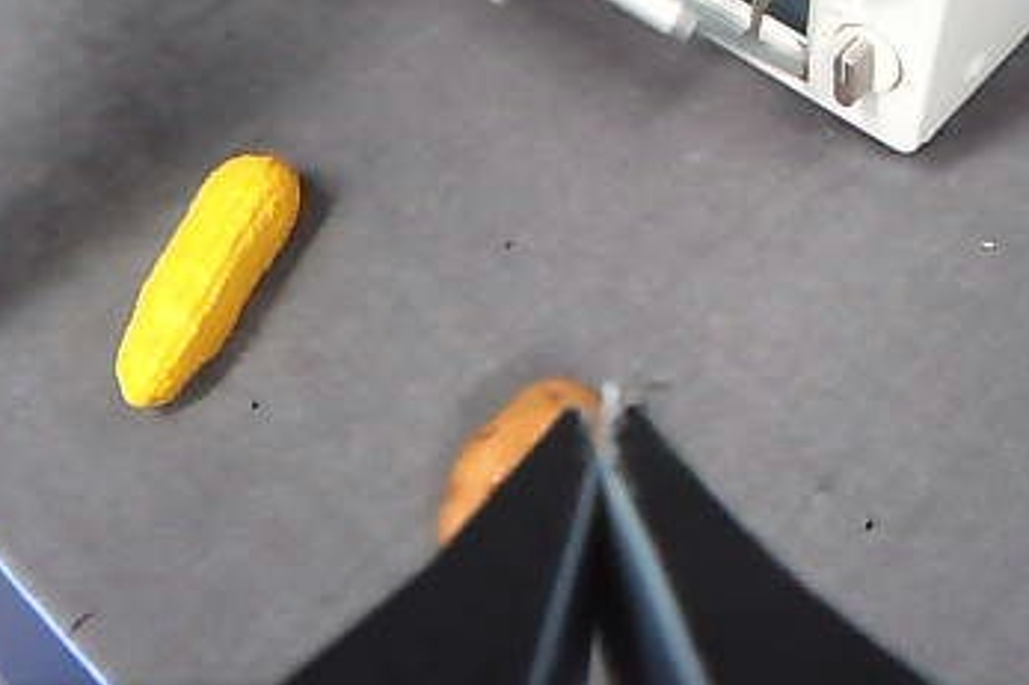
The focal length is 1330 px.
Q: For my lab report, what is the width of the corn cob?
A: Maybe 1.8 inches.
